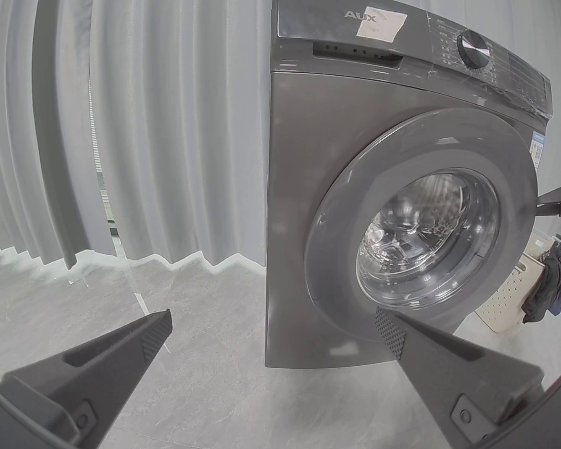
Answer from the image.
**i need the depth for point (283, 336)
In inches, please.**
~19.0 in

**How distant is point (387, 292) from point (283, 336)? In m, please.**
~0.252 m

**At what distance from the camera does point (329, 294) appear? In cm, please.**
~37.0 cm

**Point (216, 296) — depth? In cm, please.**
~81.6 cm

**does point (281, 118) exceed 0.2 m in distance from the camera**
Yes

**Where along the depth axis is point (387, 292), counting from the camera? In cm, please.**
~44.5 cm

